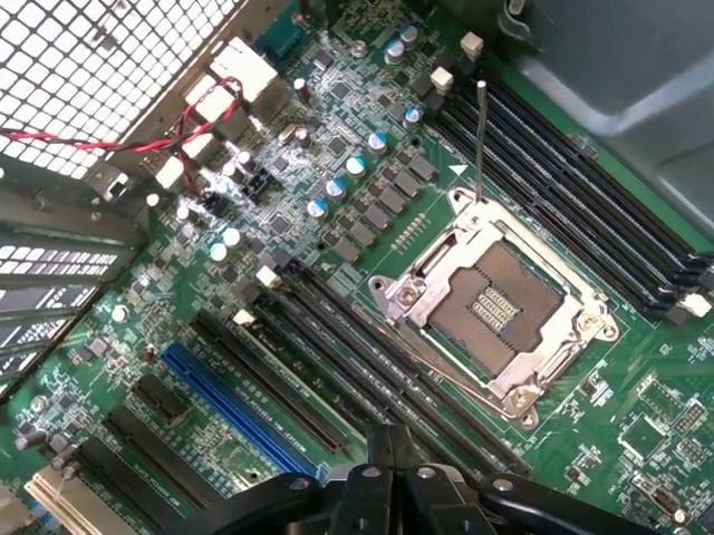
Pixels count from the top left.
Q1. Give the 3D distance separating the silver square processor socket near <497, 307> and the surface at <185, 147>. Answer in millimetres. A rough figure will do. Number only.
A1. 160

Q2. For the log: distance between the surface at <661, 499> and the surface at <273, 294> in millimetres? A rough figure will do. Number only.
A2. 195

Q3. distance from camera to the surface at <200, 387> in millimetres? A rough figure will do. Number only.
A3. 198

